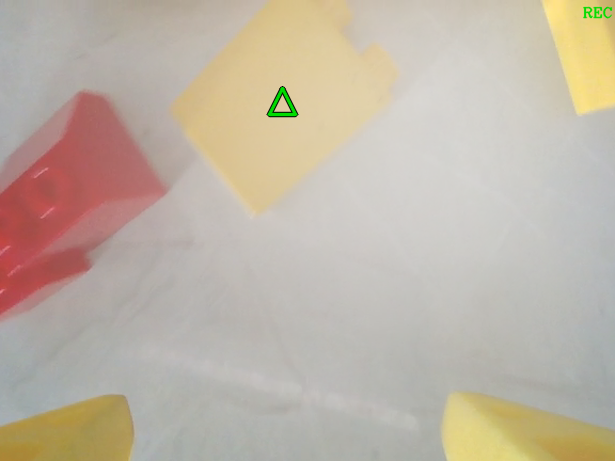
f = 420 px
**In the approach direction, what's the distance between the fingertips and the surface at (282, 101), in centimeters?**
2.6

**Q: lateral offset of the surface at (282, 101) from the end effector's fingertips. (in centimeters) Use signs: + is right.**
-0.1

